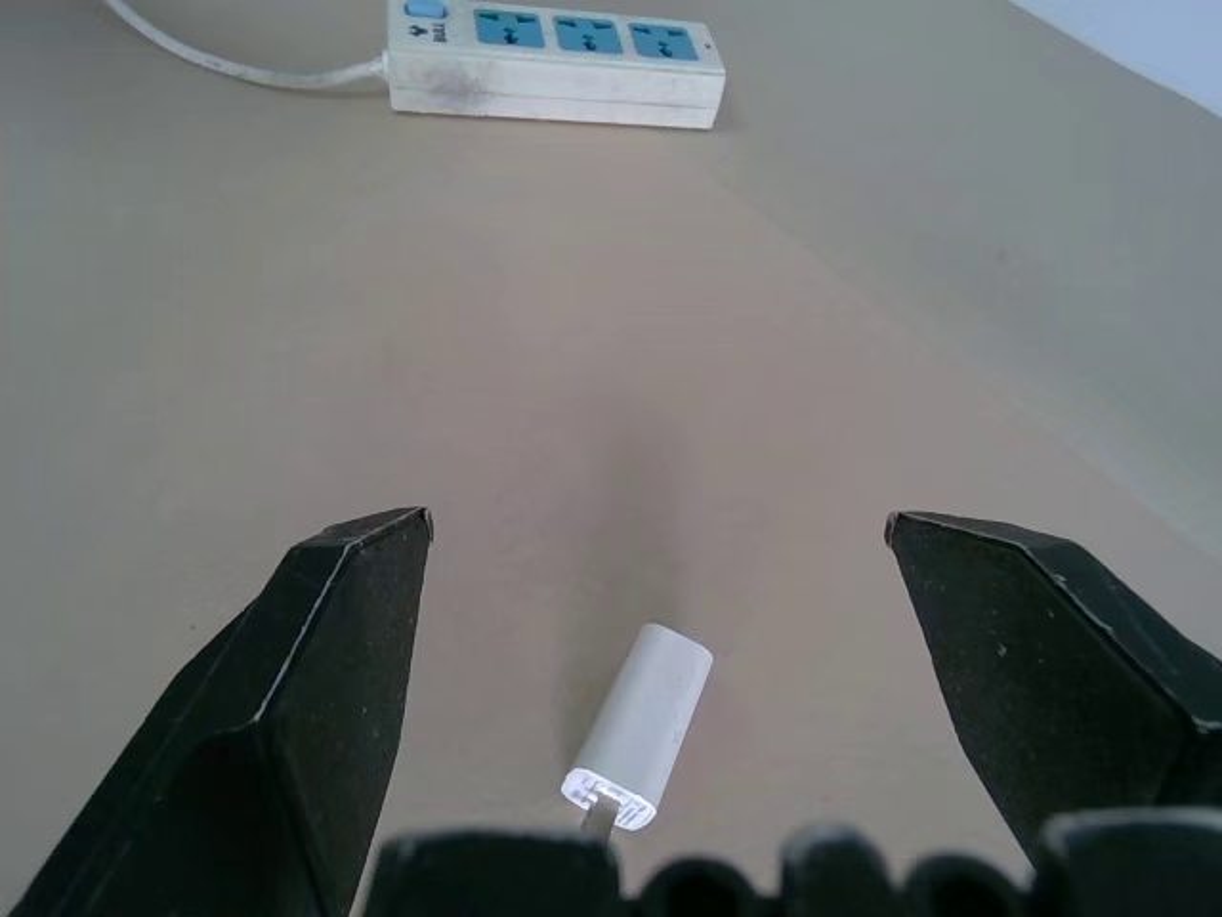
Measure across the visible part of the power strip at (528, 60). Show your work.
Actual size ≈ 17.1 cm
Opposite edges: (386, 53), (725, 72)
Size in the image = √((725 − 386)² + (72 − 53)²) = 340 px
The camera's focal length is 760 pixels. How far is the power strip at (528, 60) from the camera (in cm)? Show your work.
Depth = focal length × actual size / size in the image = 760 × 17.1 / 340 = 38.2 cm
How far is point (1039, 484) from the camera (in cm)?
32.4
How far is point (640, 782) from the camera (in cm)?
19.9
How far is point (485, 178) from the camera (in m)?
0.364
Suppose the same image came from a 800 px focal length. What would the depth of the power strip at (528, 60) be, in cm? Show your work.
Depth = focal length × actual size / size in the image = 800 × 17.1 / 340 = 40.2 cm
